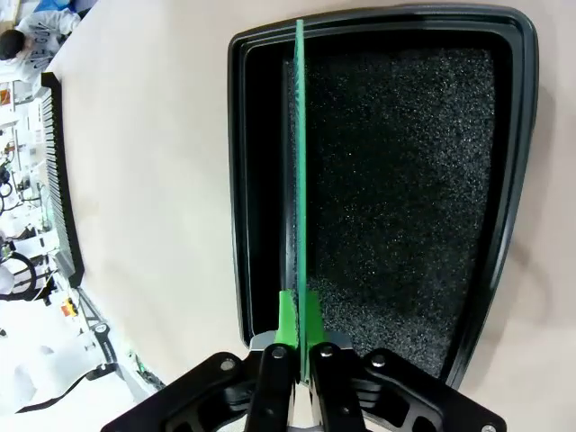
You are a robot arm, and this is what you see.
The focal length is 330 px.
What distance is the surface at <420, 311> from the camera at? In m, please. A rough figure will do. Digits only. 0.14
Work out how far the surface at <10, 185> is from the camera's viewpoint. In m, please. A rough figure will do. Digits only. 2.35
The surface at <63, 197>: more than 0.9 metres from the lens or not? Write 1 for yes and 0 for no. 0
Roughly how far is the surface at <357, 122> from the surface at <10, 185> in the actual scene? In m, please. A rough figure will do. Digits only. 3.60
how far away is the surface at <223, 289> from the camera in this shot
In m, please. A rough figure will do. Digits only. 0.27
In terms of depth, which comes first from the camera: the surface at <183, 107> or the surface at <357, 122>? surface at <357, 122>
